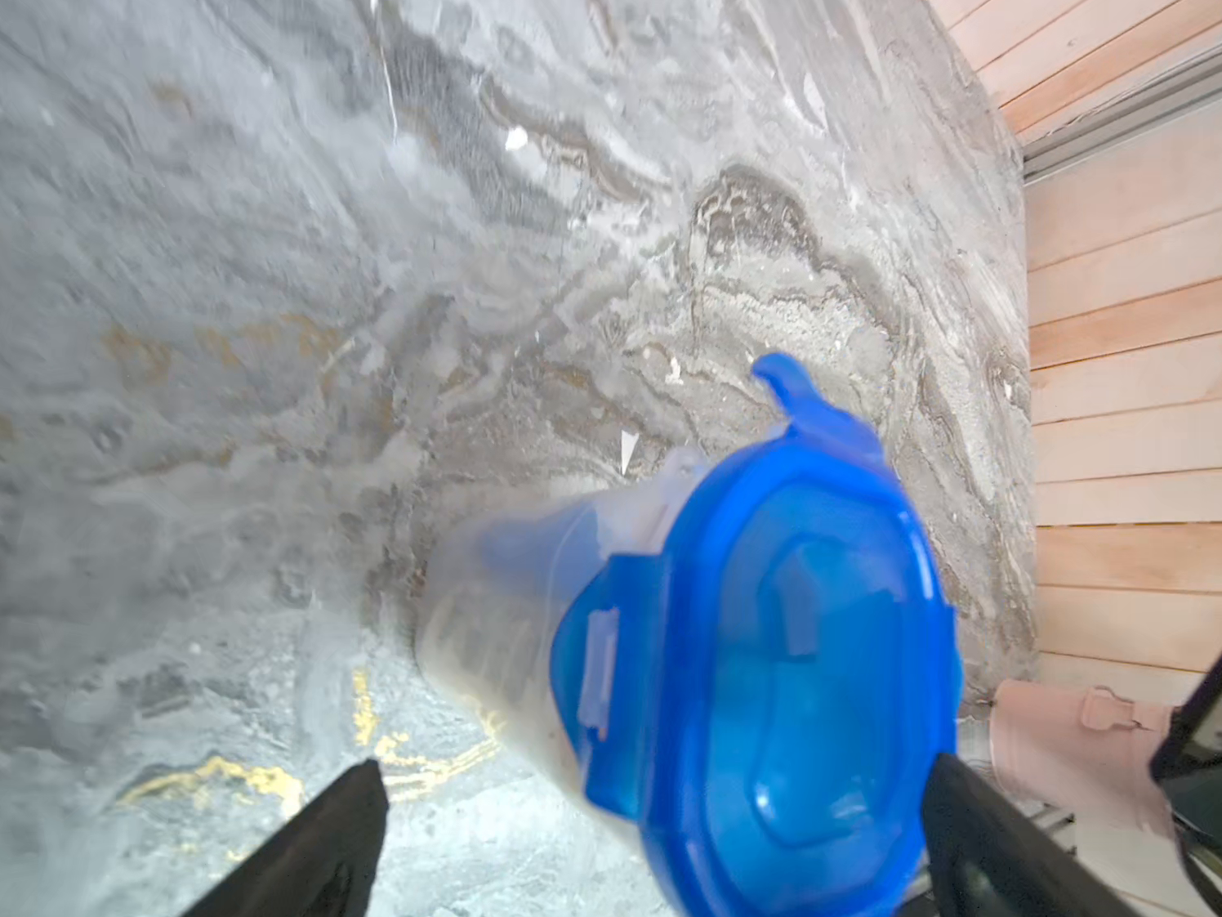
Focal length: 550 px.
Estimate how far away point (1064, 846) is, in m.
0.568
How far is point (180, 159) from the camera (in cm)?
16.2
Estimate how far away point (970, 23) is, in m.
0.570
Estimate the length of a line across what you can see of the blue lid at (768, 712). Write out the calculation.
Actual size: about 7.9 cm
Endpoints: (652, 867), (916, 518)
Size in the image = sqrt((916 - 652)^2 + (867 - 518)^2) = 438 px
